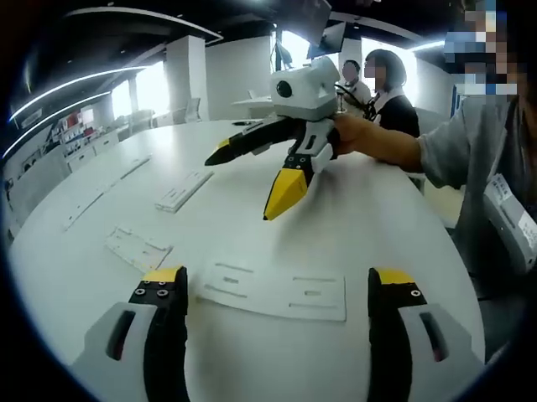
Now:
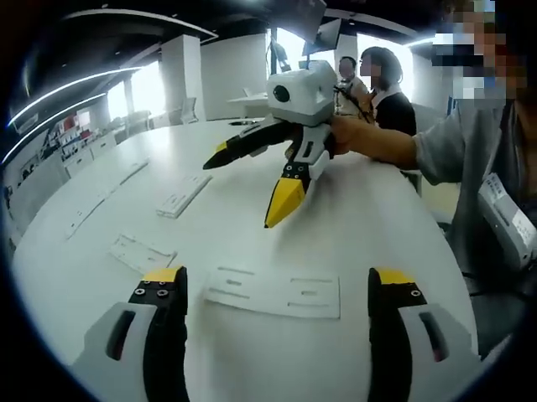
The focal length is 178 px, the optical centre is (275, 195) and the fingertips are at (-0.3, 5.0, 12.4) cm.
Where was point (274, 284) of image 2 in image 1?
[275, 283]
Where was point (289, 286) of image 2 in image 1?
[291, 285]
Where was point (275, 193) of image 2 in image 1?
[275, 184]
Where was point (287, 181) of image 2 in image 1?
[288, 171]
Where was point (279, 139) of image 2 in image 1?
[282, 137]
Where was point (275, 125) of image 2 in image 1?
[278, 122]
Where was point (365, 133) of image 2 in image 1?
[370, 133]
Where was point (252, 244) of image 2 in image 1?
[252, 241]
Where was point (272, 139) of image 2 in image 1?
[275, 137]
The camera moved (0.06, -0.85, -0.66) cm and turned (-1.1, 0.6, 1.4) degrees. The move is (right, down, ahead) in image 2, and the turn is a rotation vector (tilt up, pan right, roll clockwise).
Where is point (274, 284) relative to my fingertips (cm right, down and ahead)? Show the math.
Match in image 1: (275, 283)
Lens distortion: small
With the camera's turn undone = (275, 283) rotated by (1.1, -0.6, -1.4) degrees = (275, 279)
Shift in y = 279 - 284 = -5 px, too small to triangulate
Estimated depth ≈ 13.3 cm
Right of the camera ≈ -0.1 cm
Down from the camera ≈ 7.4 cm
Offset = (right, down, depth) - fingertips = (-0.1, 7.4, 13.3) - (-0.3, 5.0, 12.4) = (0.2, 2.4, 0.9) cm
Between the fingers? no
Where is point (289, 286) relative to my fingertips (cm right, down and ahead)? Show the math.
Match in image 1: (291, 285)
Lens distortion: small
With the camera's turn undone = (291, 285) rotated by (1.1, -0.6, -1.4) degrees = (291, 280)
Shift in y = 280 - 286 = -6 px, too small to triangulate
Estimated depth ≈ 13.1 cm
Right of the camera ≈ 1.1 cm
Down from the camera ≈ 7.4 cm
Offset = (right, down, depth) - fingertips = (1.1, 7.4, 13.1) - (-0.3, 5.0, 12.4) = (1.4, 2.4, 0.7) cm
Between the fingers? no
